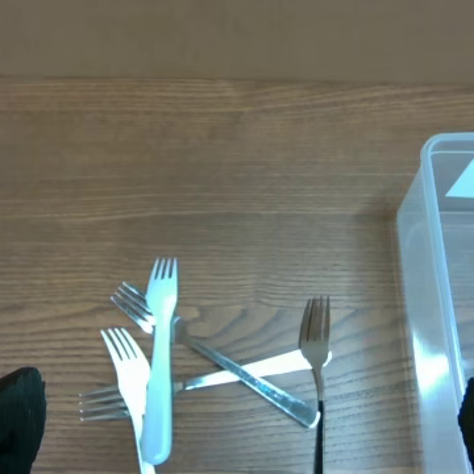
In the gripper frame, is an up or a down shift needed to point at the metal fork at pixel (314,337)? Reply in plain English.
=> In the tool frame, pointing straight at the metal fork at pixel (314,337) requires the gripper to move down.
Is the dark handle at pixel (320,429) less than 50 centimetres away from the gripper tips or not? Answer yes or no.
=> Yes.
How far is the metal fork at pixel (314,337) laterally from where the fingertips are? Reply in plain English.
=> For the metal fork at pixel (314,337): 4.8 centimetres to the right.
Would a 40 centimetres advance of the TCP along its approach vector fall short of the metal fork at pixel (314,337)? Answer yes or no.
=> No.
